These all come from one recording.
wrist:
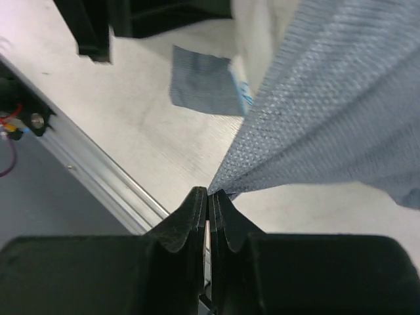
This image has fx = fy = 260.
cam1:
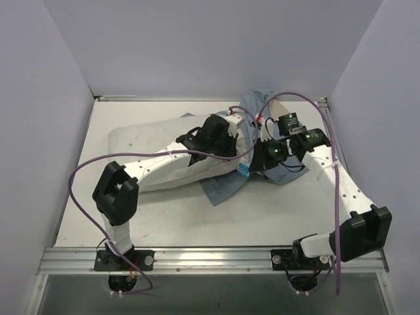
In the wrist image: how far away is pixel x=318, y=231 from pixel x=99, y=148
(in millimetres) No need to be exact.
362 mm.
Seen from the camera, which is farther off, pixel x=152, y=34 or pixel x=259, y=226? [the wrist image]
Pixel x=259, y=226.
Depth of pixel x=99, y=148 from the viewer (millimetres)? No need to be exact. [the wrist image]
442 mm.
